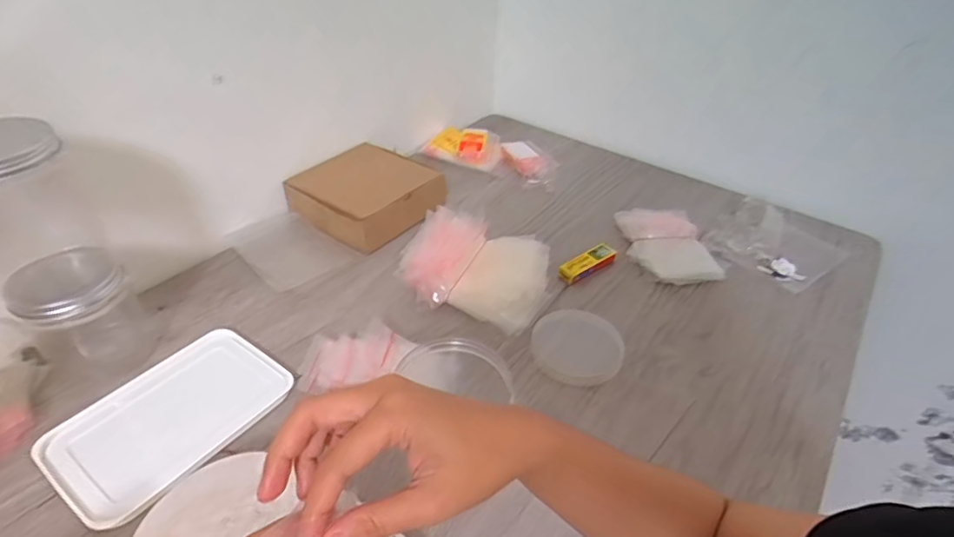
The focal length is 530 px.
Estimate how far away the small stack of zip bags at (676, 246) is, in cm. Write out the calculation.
Edge pixels: (614, 214), (724, 277)
Physical span: about 17.1 cm
Span in pixels = sqrt((724 - 614)^2 + (277 - 214)^2) = 127 px
Distance from the camera = focal length * physical span / span in pixels = 530 * 17.1 / 127 = 71.4 cm
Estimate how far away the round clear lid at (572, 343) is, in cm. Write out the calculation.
Edge pixels: (530, 347), (625, 347)
Physical span: about 10.4 cm
Span in pixels = 625 - 530 = 95 px
Distance from the camera = focal length * physical span / span in pixels = 530 * 10.4 / 95 = 58.0 cm
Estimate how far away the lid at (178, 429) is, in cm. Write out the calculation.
Edge pixels: (61, 497), (256, 347)
Physical span: about 22.8 cm
Span in pixels = sqrt((256 - 61)^2 + (497 - 347)^2) = 246 px
Distance from the camera = focal length * physical span / span in pixels = 530 * 22.8 / 246 = 49.1 cm
